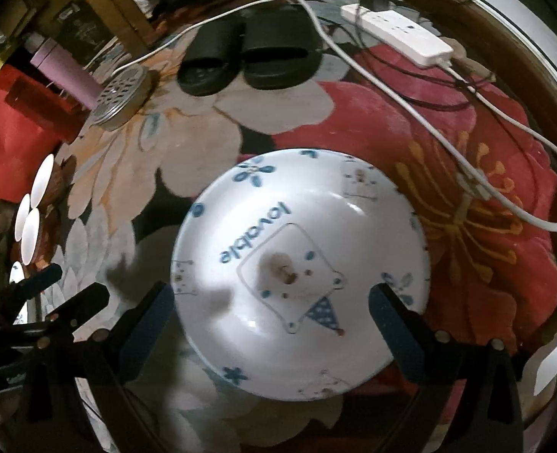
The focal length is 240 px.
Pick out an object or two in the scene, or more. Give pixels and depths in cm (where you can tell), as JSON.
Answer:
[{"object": "white power strip", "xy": [397, 32]}, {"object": "white plate", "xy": [302, 269], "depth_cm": 17.8}]

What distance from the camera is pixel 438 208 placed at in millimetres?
182

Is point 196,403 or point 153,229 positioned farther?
point 153,229

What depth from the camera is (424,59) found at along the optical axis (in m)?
0.202

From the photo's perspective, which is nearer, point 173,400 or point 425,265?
point 425,265

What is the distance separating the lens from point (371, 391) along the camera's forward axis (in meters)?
0.152

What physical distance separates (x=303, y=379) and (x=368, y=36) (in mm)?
432

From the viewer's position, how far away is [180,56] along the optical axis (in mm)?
322

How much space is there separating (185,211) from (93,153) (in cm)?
26.8

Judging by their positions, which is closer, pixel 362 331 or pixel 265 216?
pixel 362 331

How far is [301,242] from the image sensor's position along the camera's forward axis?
0.595ft

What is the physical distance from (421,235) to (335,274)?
0.233 ft

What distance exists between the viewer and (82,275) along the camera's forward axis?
247mm

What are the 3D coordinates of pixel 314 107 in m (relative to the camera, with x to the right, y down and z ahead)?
(0.041, -0.131, 0.233)

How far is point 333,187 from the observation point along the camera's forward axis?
6.78 inches

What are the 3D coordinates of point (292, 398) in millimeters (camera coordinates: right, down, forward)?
(11, 113, 123)

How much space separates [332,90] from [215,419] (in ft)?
1.246

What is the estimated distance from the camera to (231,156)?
9.33 inches
